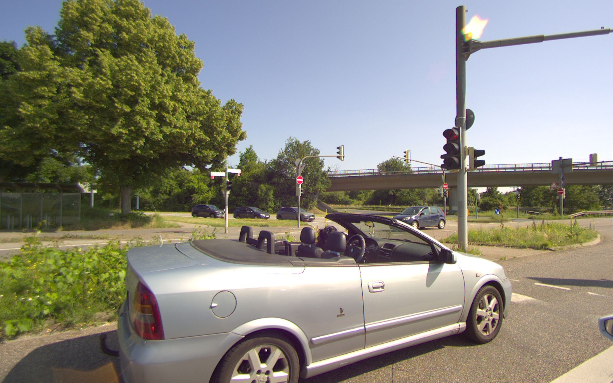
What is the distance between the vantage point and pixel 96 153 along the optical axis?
21.3 m

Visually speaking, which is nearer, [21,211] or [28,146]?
[28,146]

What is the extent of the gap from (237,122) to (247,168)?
106 feet

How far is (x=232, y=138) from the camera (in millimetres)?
21159

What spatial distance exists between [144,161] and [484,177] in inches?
2085

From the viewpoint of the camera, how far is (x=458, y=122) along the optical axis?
28.9 ft

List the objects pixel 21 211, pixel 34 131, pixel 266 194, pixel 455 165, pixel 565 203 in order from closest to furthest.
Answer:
pixel 455 165 → pixel 34 131 → pixel 21 211 → pixel 266 194 → pixel 565 203

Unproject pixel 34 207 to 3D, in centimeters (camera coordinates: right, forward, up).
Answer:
(-1949, 2238, -95)

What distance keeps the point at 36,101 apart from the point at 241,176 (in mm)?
32950

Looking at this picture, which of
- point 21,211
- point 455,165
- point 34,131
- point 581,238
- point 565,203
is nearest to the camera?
point 455,165

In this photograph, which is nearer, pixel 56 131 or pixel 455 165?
pixel 455 165

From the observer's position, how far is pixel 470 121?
8.92 meters

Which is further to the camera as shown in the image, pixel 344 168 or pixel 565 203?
pixel 565 203

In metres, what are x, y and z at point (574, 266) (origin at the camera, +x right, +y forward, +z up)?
(5.93, 7.02, -1.57)

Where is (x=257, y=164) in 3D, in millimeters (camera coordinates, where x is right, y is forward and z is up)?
(-8442, 51466, 4627)

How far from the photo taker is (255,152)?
55428 mm

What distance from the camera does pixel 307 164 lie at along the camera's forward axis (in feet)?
155

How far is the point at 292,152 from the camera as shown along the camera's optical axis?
48900 mm

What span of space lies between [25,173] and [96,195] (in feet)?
145

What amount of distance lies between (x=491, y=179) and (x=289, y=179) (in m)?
34.7

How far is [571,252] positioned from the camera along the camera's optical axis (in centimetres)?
863

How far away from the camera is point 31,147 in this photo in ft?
57.7

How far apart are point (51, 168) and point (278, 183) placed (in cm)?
2715
